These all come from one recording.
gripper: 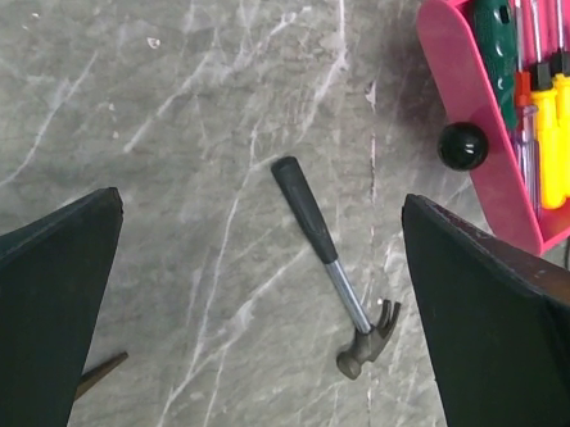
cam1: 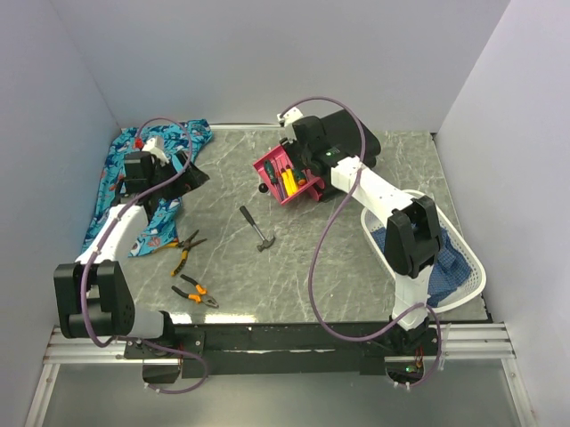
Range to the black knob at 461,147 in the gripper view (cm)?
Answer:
Around 29.5 cm.
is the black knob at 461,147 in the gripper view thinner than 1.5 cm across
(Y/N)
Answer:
N.
